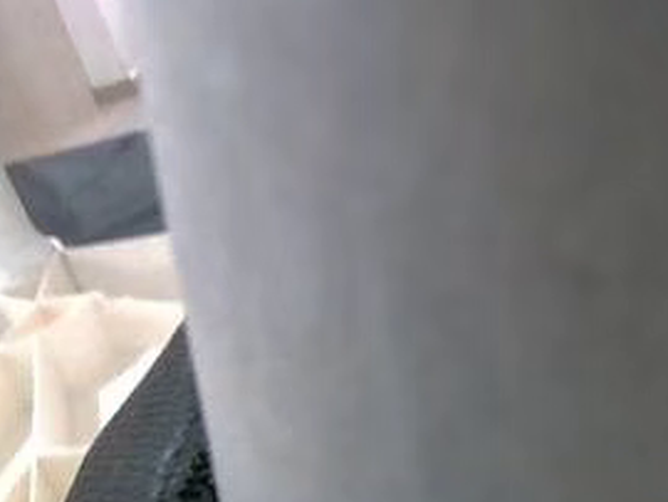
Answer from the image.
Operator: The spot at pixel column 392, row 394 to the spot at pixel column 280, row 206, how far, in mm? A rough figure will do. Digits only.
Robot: 11
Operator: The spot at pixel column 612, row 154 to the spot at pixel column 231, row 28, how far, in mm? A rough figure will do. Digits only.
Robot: 19
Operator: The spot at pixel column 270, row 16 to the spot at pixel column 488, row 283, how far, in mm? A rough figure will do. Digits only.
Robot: 17
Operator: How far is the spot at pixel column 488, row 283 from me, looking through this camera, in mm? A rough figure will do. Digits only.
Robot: 49
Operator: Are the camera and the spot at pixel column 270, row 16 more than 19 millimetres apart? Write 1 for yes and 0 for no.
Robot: 1
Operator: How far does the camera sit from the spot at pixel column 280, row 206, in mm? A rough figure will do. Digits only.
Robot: 52
